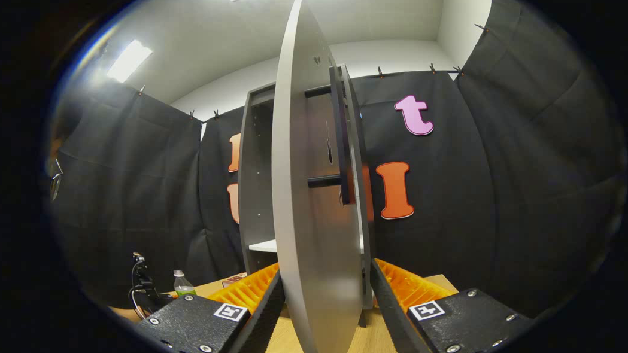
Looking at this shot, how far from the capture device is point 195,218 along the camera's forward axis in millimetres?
977

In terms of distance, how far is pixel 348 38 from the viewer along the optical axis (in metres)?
1.603

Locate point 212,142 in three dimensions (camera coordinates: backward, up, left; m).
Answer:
(-1.080, 0.238, 0.647)

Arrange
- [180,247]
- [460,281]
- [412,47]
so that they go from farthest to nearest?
[412,47] → [180,247] → [460,281]

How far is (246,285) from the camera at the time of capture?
99 millimetres

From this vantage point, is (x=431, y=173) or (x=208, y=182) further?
(x=208, y=182)

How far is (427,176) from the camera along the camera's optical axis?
68.2cm

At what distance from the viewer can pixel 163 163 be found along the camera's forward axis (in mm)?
983

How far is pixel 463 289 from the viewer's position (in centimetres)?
50.9

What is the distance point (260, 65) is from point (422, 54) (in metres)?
1.750

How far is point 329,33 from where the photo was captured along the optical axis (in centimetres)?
155.0

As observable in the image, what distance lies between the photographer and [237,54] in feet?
5.479

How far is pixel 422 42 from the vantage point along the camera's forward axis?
1337 mm

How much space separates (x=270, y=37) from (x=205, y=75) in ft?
3.074

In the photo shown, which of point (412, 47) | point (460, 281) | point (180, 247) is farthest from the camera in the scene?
point (412, 47)

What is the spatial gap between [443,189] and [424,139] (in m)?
0.253

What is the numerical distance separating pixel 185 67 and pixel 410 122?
234.4 cm

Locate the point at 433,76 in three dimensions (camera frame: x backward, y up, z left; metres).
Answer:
(-0.723, 0.592, -0.602)

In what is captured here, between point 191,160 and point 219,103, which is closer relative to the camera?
point 191,160

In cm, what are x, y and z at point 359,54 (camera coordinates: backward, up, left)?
(-155.0, 140.8, -43.4)

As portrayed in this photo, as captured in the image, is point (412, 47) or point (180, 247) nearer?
point (180, 247)

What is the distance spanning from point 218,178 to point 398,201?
0.930m

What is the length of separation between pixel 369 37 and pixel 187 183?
235.4 centimetres
